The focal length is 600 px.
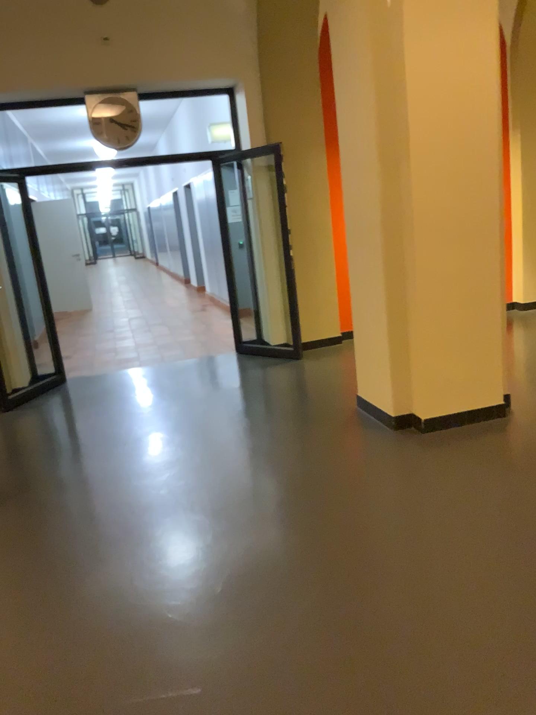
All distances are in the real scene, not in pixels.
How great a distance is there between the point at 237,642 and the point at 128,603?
1.69 ft

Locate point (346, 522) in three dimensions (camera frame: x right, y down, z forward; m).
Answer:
(0.36, 0.79, 2.72)

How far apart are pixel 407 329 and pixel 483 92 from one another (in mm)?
1379

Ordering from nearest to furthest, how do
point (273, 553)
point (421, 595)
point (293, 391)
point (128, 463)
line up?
1. point (421, 595)
2. point (273, 553)
3. point (128, 463)
4. point (293, 391)

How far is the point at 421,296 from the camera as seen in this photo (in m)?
3.47

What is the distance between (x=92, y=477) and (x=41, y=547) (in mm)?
737

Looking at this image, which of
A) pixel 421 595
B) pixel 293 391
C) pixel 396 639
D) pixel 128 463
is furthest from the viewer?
pixel 293 391

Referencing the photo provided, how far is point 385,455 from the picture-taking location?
3381 mm

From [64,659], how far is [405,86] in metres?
3.07

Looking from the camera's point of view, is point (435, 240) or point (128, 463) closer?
point (435, 240)

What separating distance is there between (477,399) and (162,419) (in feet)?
7.27

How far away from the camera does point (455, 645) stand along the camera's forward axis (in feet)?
6.27

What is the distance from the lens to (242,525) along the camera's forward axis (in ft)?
9.18

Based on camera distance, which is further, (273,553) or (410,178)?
(410,178)

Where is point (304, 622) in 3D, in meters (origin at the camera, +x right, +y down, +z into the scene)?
(0.13, 0.96, 2.09)

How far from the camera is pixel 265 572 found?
7.92ft

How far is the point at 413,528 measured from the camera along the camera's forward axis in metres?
2.61

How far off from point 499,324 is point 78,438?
2914 mm

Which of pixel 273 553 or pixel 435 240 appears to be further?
pixel 435 240

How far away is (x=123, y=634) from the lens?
2.14 metres

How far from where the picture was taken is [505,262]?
3582mm

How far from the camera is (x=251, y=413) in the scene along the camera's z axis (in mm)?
4352

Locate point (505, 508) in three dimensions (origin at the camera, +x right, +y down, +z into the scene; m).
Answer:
(1.08, 0.72, 2.70)
